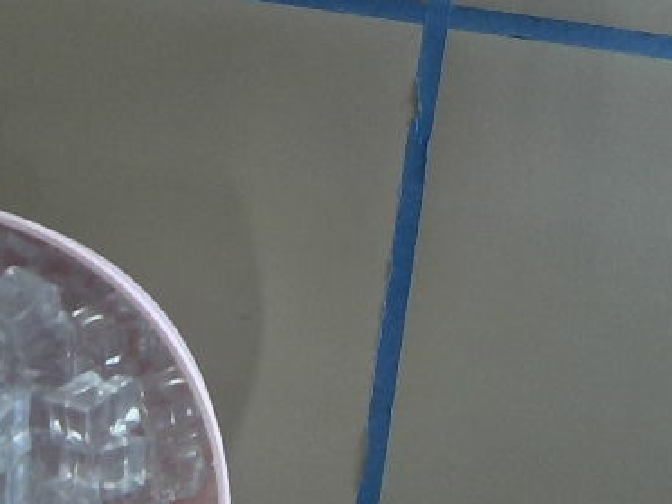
- What's the additional depth of point (490, 297) compared with point (188, 364)?
- 3.8 inches
- How far is point (548, 360) from me, looking through this camera?
- 14.2 inches
- What's the camera depth reading for point (125, 251)?
- 14.0 inches
- So how far away from us is point (262, 449) in this picture?
- 14.3 inches
- Checking: how far is point (125, 251) from point (188, 364)?
- 4.3 inches
- Give the 3D distance separating point (548, 360) and point (427, 274).
- 2.5 inches
